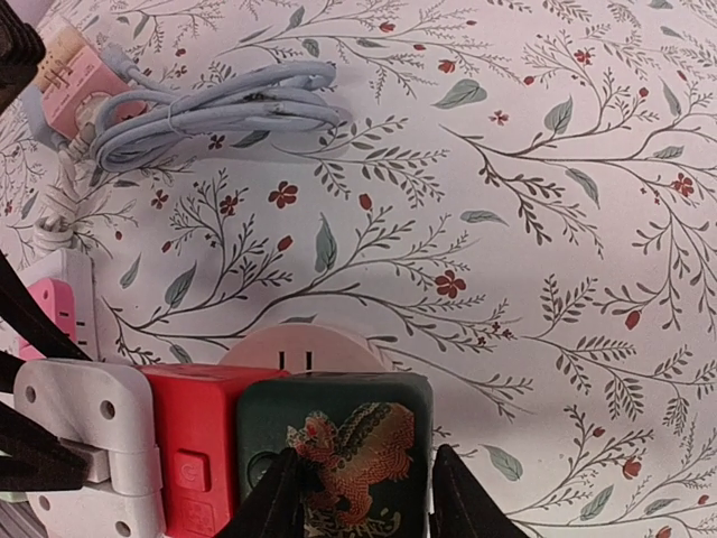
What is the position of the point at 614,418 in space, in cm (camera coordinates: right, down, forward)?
(13.0, 7.7, 15.5)

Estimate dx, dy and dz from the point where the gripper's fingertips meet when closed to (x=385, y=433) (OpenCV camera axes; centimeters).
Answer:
(0.6, -0.9, 0.0)

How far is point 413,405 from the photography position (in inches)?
3.73

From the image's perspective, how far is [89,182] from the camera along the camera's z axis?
0.25 meters

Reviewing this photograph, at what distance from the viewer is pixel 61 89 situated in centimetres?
20.4

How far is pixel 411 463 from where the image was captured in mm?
91

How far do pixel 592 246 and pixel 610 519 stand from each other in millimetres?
149

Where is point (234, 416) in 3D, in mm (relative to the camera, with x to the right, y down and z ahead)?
(-38, 45, 105)

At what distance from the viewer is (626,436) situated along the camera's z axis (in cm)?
15.1

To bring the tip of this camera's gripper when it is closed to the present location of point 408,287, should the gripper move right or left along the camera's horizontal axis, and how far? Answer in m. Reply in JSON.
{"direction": "right", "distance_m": 0.023}

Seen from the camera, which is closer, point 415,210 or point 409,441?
point 409,441

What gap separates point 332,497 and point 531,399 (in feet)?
0.39

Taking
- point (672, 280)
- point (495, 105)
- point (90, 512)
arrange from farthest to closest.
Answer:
point (495, 105) → point (672, 280) → point (90, 512)

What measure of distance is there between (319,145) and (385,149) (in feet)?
0.13

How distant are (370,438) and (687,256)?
203 millimetres

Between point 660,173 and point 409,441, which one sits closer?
point 409,441

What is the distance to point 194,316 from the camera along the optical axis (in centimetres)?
20.8

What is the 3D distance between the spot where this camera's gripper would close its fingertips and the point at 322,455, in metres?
0.01

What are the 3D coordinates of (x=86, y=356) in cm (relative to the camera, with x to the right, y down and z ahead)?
(-10.3, 3.4, 11.6)

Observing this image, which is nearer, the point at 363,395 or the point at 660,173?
the point at 363,395

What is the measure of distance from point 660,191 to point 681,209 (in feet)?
0.06

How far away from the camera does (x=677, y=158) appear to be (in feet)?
0.57

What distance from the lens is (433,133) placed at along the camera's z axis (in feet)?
0.67

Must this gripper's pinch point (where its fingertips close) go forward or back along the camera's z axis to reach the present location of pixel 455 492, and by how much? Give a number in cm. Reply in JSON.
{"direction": "back", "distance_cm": 2.4}

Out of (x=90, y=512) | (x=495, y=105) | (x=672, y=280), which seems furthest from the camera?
(x=495, y=105)

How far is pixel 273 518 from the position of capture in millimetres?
64
